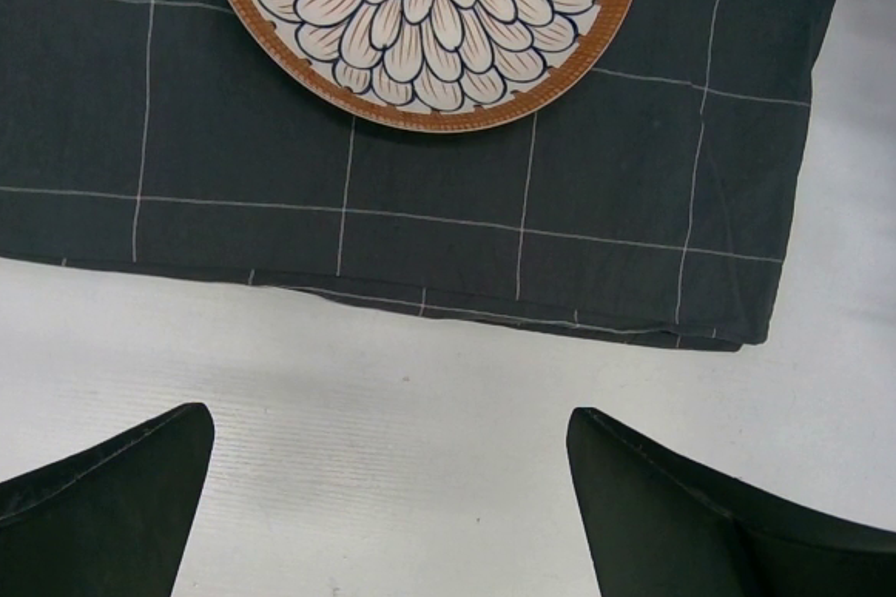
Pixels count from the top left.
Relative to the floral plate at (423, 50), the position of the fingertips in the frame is lower.
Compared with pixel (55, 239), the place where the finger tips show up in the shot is lower.
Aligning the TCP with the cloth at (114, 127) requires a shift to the left.
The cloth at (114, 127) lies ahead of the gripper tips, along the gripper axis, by 173 mm.
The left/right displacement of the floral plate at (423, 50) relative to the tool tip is 10 mm right.
